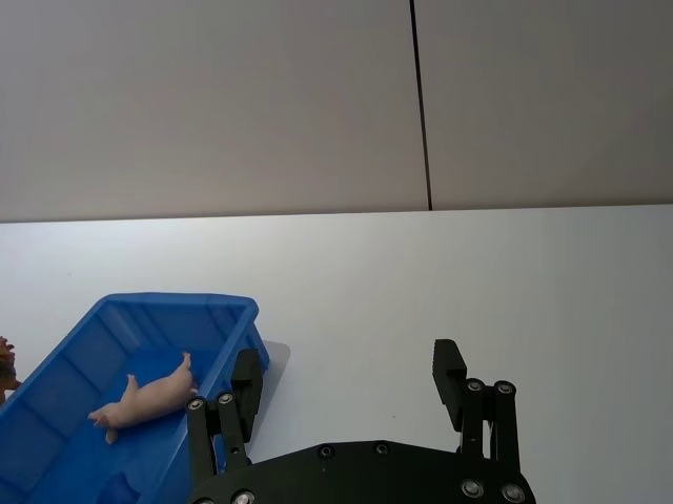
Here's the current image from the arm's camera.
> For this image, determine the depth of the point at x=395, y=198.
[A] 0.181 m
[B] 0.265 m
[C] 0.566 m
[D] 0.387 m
[C]
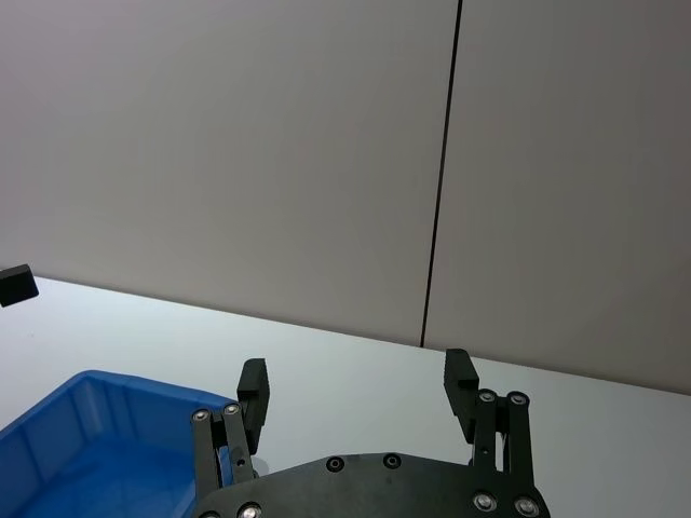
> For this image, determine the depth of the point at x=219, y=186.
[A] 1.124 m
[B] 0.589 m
[B]
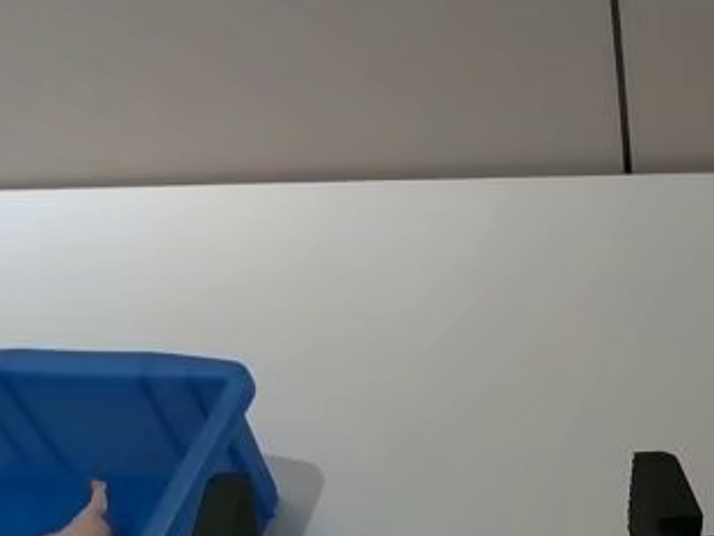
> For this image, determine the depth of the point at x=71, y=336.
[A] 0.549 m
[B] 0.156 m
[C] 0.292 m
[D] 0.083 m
[A]
